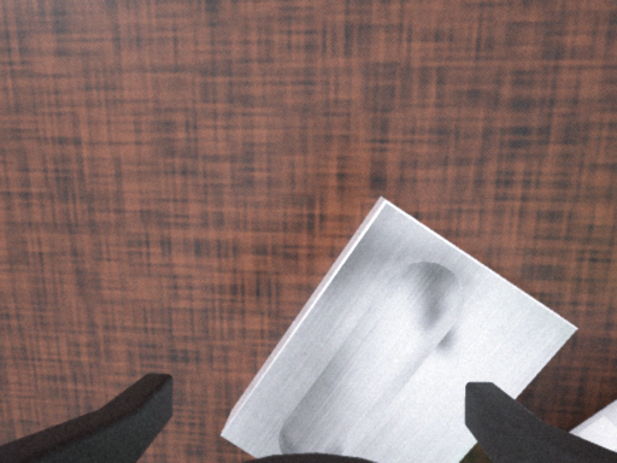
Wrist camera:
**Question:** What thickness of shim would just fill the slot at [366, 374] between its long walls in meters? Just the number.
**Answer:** 0.03

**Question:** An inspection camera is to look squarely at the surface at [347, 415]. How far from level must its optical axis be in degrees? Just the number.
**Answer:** 90

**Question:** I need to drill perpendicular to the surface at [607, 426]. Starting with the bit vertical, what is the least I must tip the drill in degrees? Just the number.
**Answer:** 80

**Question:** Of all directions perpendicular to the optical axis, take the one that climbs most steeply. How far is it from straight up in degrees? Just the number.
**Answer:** 79

